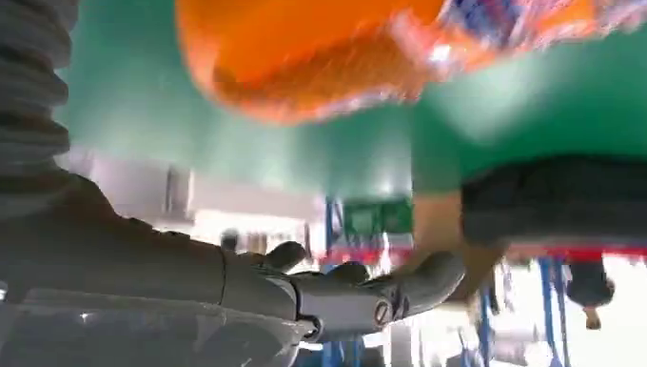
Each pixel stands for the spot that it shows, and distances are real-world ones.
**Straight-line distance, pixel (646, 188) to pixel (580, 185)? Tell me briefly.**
Estimated: 8.6 centimeters.

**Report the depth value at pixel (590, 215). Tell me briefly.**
Somewhere near 46.5 centimeters.

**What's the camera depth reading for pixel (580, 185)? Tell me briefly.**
About 46.2 centimeters from the camera.

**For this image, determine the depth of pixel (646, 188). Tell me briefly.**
It's about 46.6 centimeters away.

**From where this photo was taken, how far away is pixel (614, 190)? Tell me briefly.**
Roughly 46.0 centimeters.

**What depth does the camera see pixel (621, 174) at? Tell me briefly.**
Maybe 46.9 centimeters.

